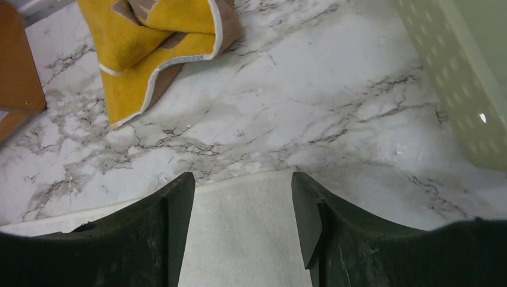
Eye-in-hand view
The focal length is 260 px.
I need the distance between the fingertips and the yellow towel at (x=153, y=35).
0.180 meters
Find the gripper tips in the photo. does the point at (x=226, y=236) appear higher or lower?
lower
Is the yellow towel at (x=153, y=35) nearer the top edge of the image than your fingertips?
yes
